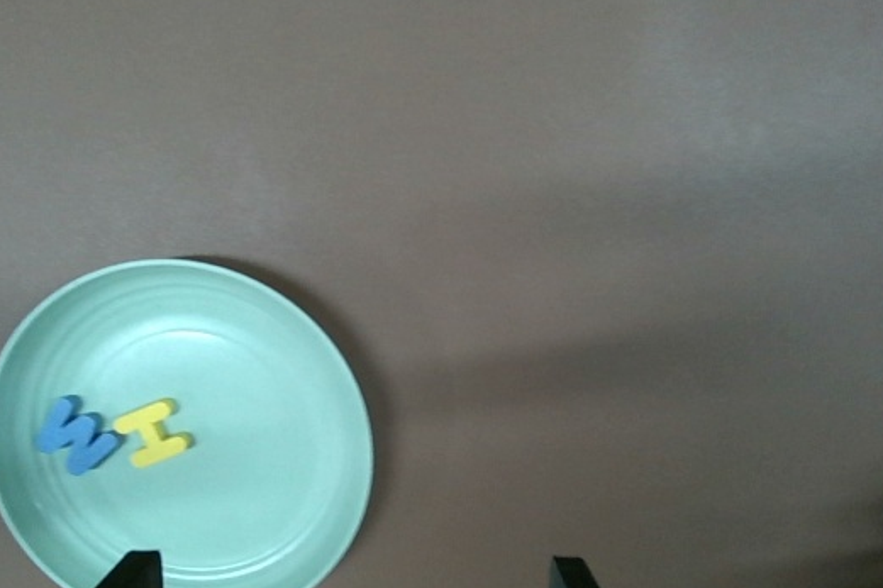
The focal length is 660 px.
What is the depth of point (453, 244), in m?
0.339
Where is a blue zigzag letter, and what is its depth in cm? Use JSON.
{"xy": [63, 431], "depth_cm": 34.7}
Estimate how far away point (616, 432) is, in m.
0.358
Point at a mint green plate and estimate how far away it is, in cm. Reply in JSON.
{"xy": [251, 515], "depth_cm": 36.1}
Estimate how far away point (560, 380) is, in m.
0.353
